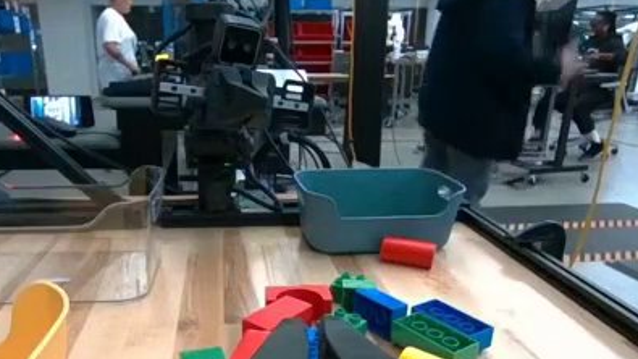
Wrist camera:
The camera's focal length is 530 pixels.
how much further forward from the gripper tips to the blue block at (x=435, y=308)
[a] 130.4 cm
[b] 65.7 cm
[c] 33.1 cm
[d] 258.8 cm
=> [c] 33.1 cm
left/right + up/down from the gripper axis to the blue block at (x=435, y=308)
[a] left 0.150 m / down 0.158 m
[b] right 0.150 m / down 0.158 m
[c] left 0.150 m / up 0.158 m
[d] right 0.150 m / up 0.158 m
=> [b] right 0.150 m / down 0.158 m
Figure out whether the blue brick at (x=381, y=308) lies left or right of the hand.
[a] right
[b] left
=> [a] right
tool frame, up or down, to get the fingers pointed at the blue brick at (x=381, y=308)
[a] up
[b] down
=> [b] down
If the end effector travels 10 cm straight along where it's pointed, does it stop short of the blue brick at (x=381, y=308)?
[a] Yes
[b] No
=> [a] Yes
